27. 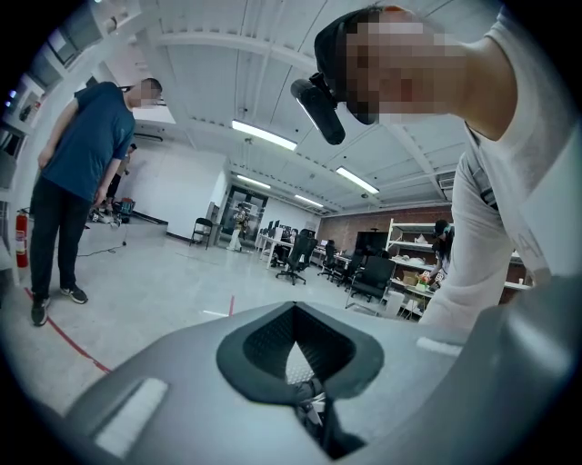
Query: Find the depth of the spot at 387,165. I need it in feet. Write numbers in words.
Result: eight feet
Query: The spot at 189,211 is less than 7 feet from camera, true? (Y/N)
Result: N
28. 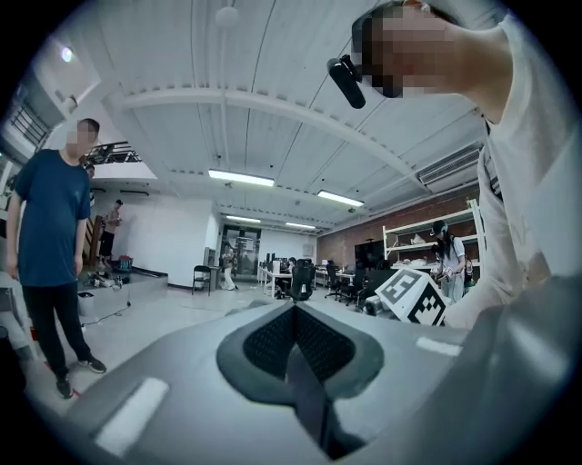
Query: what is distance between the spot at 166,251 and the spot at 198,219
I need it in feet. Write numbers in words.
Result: five feet
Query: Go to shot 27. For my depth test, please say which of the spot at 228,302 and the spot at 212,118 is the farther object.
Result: the spot at 212,118
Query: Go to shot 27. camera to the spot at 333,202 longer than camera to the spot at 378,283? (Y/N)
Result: Y
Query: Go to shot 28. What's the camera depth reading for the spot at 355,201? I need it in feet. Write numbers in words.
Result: ten feet
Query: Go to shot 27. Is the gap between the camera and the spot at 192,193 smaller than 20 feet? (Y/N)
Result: Y
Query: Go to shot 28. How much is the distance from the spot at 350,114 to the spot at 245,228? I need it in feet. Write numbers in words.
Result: sixteen feet
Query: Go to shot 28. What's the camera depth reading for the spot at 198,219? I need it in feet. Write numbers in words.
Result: twelve feet
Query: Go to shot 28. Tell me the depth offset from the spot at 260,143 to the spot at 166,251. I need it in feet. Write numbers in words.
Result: four feet
